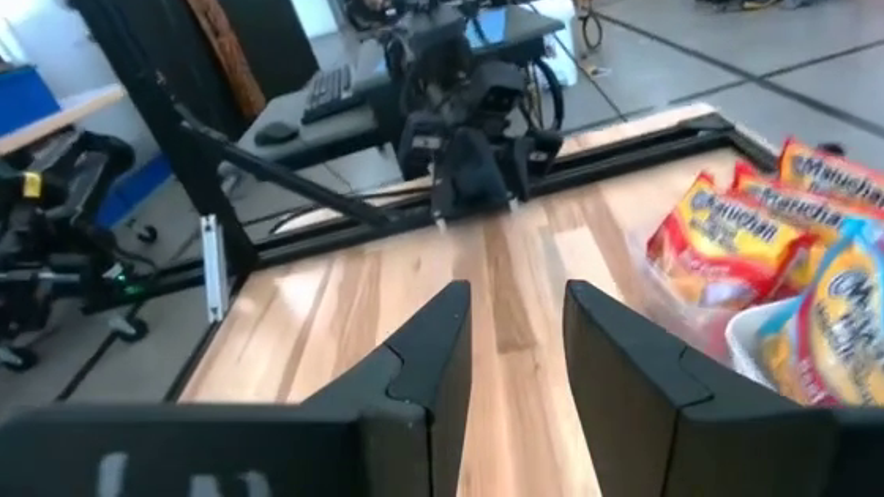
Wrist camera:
Looking at the image, how far left or right of the fingertips is the red Maruchan packet near x=725, y=250, in cm? Digits only. Positive means right.

19.2

Forward gap along the gripper's axis between gripper tips and the red Maruchan packet near x=725, y=250, in cm? Digits only.

27.6

